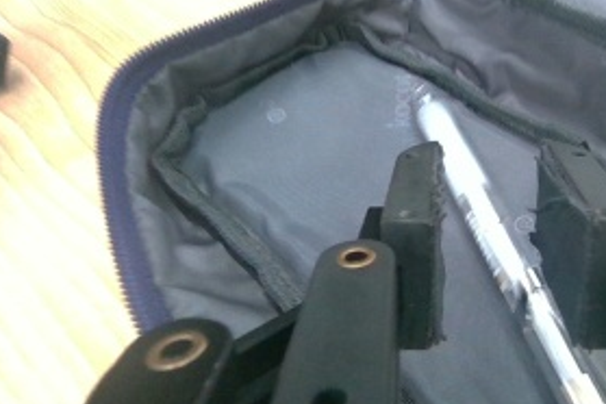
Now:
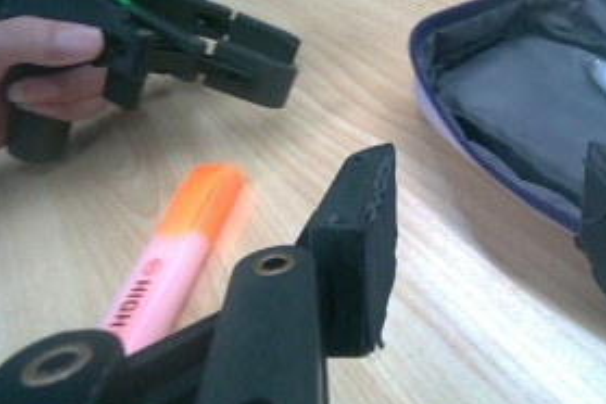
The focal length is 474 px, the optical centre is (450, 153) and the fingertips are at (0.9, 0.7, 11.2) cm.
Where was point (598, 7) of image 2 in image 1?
[433, 10]
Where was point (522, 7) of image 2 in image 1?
[326, 10]
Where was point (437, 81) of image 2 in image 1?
[190, 133]
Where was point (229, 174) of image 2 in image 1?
out of view
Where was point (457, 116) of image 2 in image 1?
[183, 203]
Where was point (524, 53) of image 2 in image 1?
[330, 78]
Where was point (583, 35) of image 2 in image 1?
[413, 51]
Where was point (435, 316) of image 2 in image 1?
out of view
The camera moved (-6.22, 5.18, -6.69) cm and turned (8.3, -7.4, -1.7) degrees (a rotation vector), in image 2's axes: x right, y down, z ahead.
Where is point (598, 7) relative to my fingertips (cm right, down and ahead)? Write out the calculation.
Same point in image 1: (433, 10)
Lens distortion: small
Corrected for the turn = (433, 10) rotated by (-8.3, 7.4, 1.7) degrees = (497, 82)
Disparity in x = 497 − 598 = -101 px
Pixels from centre = 497 − 450 = 47 px
Depth = (focal length × move right − pixels from centre × move ahead) / disparity = (474 × (-6.22) − 47 × (-6.69)) / (-101) = (-2948.28 − (-314.43)) / (-101) = -2633.85 / (-101) = 26.1 cm
Right of the camera = (x − centre x) × depth / focal length = (598 − 450) × 26.1 / 474 = 8.1 cm
Down from the camera = (y − centre y) × depth / focal length = (7 − 153) × 26.1 / 474 = -8.0 cm
Offset = (right, down, depth) − fingertips = (8.1, -8.0, 26.1) − (0.9, 0.7, 11.2) = (7.2, -8.7, 14.9) cm
Between the fingers? no
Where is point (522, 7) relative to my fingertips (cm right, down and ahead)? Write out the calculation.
Same point in image 1: (326, 10)
Lens distortion: small
Corrected for the turn = (326, 10) rotated by (-8.3, 7.4, 1.7) degrees = (396, 82)
Disparity in x = 396 − 522 = -126 px
Pixels from centre = 396 − 450 = -54 px
Depth = (focal length × move right − pixels from centre × move ahead) / disparity = (474 × (-6.22) − (-54) × (-6.69)) / (-126) = (-2948.28 − 361.26) / (-126) = -3309.54 / (-126) = 26.3 cm
Right of the camera = (x − centre x) × depth / focal length = (522 − 450) × 26.3 / 474 = 4.0 cm
Down from the camera = (y − centre y) × depth / focal length = (7 − 153) × 26.3 / 474 = -8.1 cm
Offset = (right, down, depth) − fingertips = (4.0, -8.1, 26.3) − (0.9, 0.7, 11.2) = (3.1, -8.8, 15.1) cm
Between the fingers? no
